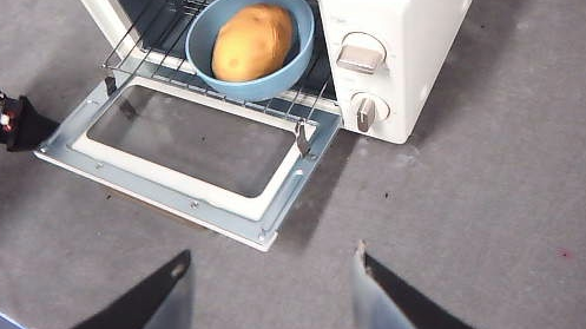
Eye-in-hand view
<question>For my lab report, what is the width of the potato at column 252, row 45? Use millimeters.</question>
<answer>69 millimeters.</answer>
